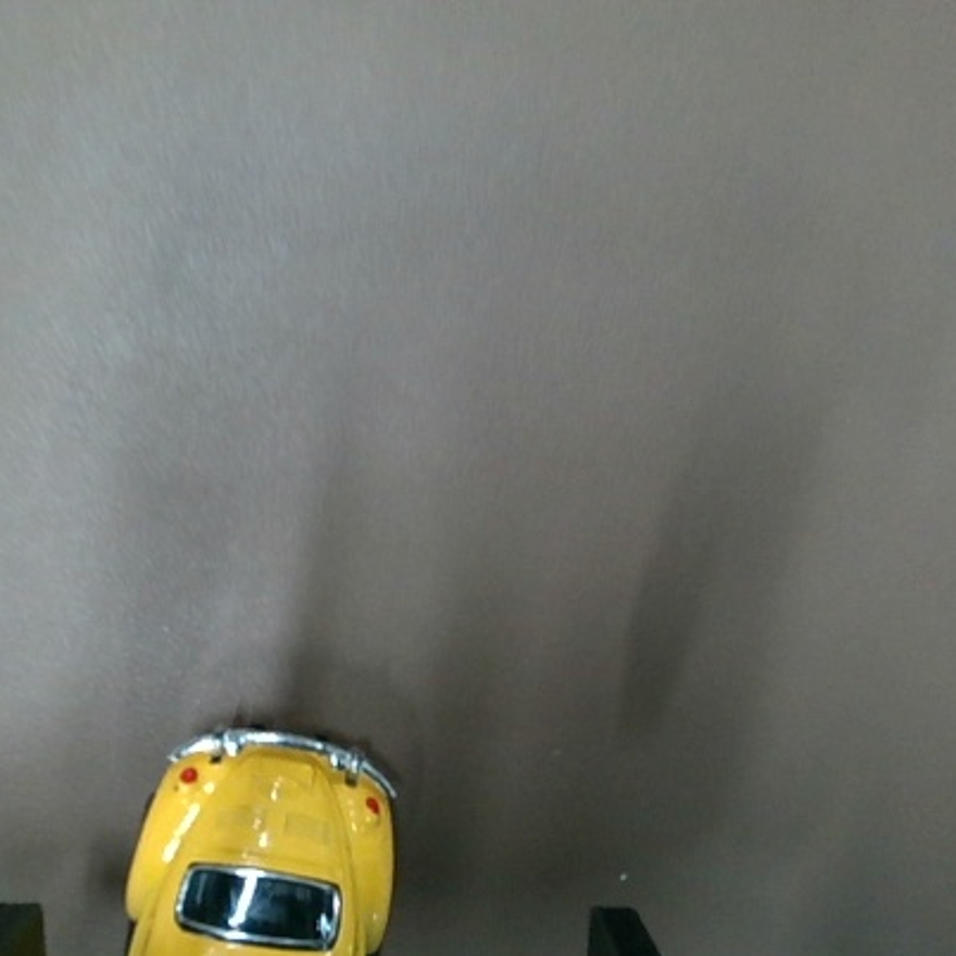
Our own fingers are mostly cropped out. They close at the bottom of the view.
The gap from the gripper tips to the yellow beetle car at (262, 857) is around 30 mm.
